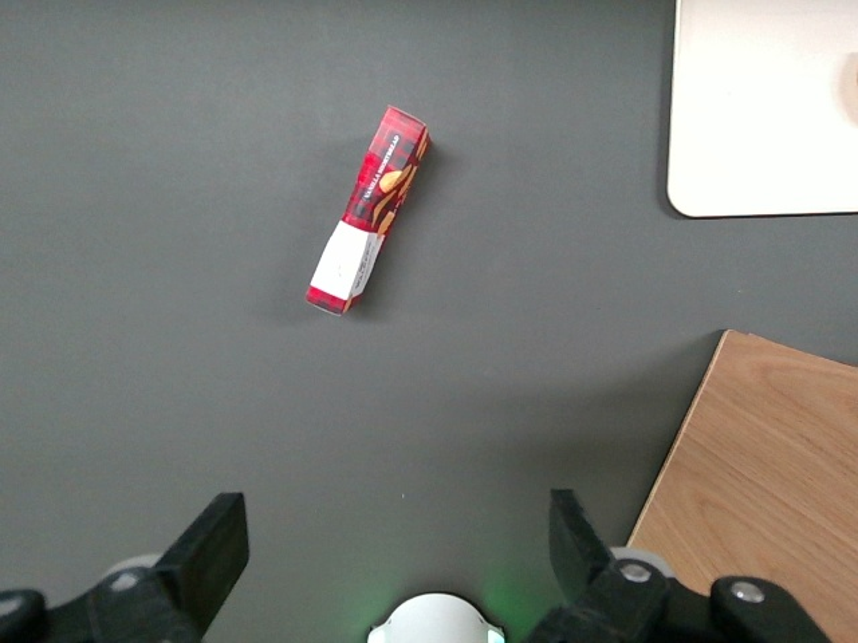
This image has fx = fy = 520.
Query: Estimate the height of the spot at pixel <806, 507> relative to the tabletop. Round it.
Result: Its height is 0.22 m.
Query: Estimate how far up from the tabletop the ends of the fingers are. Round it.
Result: The drop is 0.47 m.
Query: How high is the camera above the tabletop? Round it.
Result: It's 0.62 m up.
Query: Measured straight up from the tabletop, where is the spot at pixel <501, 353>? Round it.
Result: Its height is 0.00 m.
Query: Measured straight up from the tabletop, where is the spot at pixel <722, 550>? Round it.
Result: It's 0.16 m up.
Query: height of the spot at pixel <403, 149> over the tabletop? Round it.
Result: It's 0.10 m up.
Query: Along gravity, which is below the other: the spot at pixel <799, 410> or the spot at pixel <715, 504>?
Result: The spot at pixel <715, 504> is lower.
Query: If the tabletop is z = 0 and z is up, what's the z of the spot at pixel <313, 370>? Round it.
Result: It's 0.00 m up.
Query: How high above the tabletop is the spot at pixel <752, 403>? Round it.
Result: Its height is 0.11 m.
